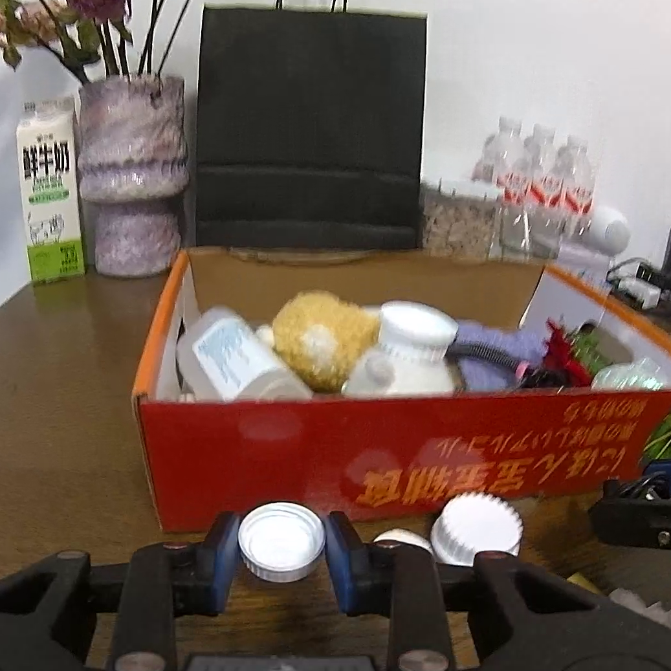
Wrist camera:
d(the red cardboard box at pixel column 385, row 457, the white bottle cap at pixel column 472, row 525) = 5.1 cm.
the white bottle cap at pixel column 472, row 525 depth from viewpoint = 19.6 cm.
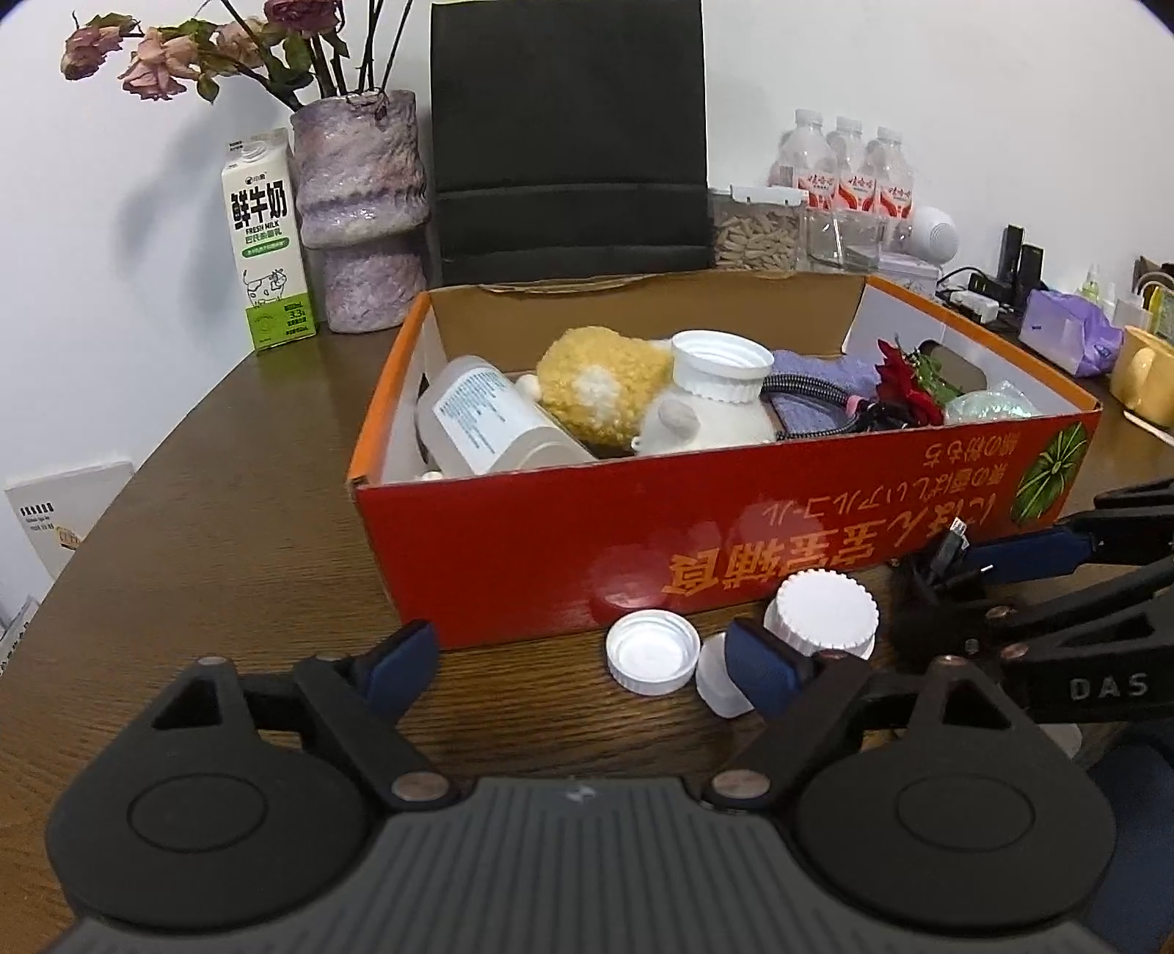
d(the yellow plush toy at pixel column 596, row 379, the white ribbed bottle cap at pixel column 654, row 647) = 12.7 cm.
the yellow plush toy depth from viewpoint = 24.5 cm.
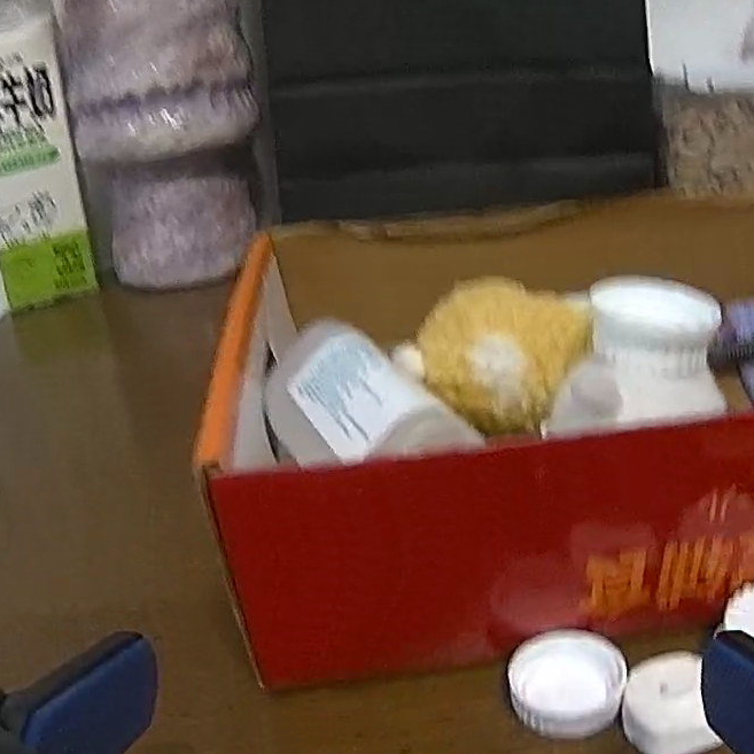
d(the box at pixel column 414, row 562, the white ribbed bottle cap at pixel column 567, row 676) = 4.9 cm.
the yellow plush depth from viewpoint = 29.8 cm.
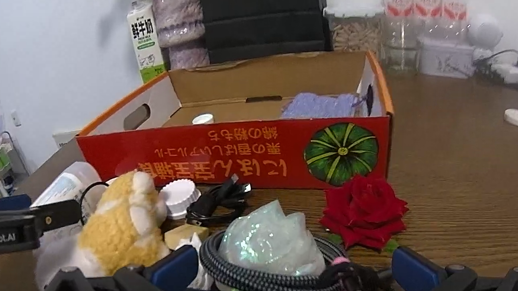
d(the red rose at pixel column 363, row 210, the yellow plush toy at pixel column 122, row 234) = 15.8 cm.
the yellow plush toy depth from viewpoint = 16.5 cm.
